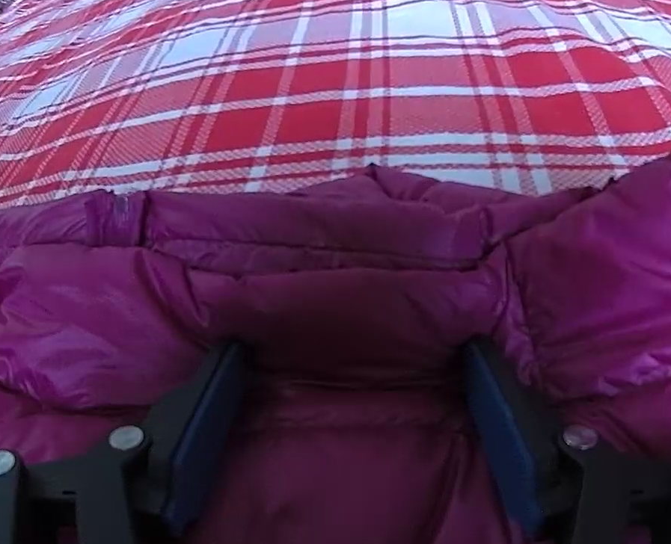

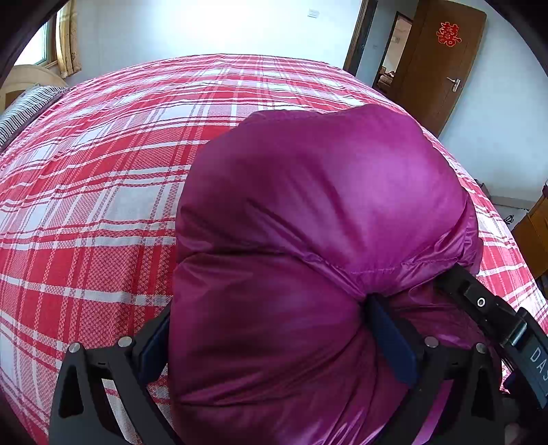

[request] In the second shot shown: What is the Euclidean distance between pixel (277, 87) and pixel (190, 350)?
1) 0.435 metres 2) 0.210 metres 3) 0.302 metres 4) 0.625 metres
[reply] 1)
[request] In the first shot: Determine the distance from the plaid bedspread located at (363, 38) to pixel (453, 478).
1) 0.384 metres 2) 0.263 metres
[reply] 2)
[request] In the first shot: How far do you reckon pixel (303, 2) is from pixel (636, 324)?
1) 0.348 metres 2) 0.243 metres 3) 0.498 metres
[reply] 1)
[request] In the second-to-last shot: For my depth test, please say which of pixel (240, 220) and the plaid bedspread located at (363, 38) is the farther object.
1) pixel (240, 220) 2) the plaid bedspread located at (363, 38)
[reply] 2)
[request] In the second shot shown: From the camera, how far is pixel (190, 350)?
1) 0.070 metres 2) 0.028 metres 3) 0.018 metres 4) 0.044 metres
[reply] 1)
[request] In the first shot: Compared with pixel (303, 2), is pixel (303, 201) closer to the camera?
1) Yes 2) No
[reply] 1)
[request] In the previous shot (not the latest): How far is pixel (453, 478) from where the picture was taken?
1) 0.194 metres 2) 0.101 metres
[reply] 2)
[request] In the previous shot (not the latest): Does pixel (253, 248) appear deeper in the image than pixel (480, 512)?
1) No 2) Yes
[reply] 2)
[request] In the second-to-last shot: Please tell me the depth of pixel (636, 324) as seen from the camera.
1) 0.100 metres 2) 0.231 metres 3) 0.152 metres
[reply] 1)
